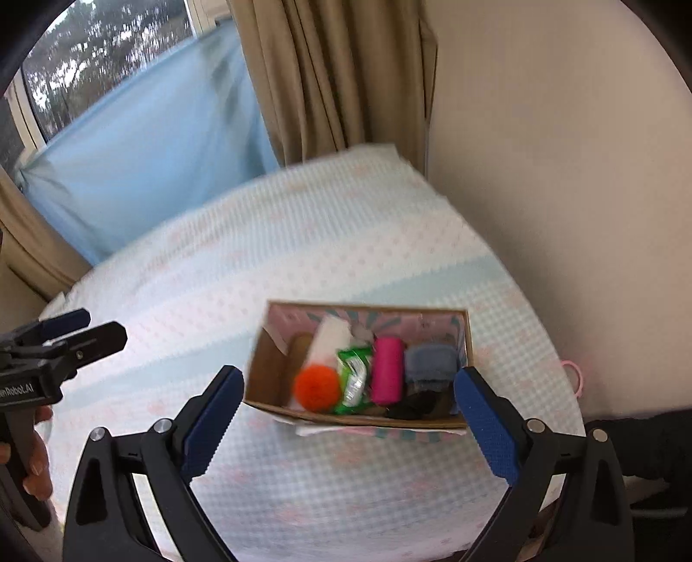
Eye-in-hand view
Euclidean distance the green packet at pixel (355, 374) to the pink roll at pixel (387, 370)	4.8 centimeters
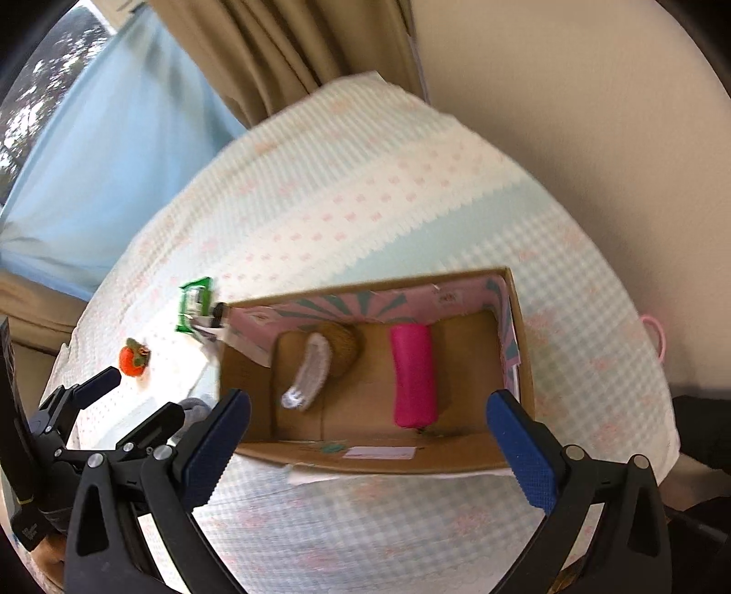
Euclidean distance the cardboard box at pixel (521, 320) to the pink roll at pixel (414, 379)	11.1 centimeters
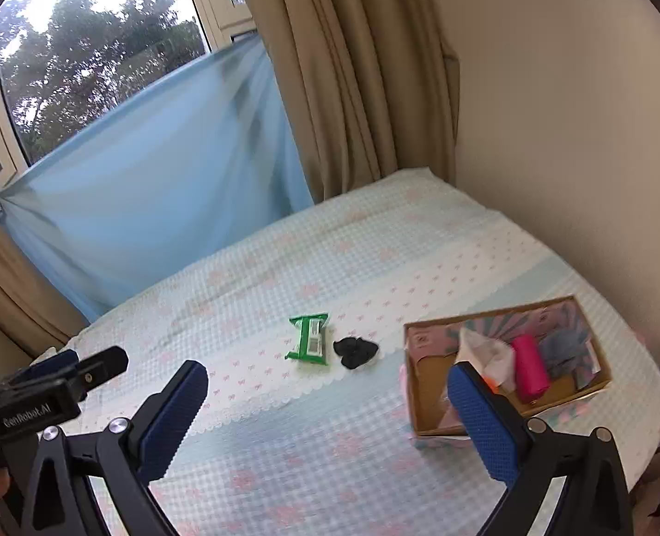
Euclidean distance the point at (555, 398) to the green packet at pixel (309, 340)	45.2 centimeters
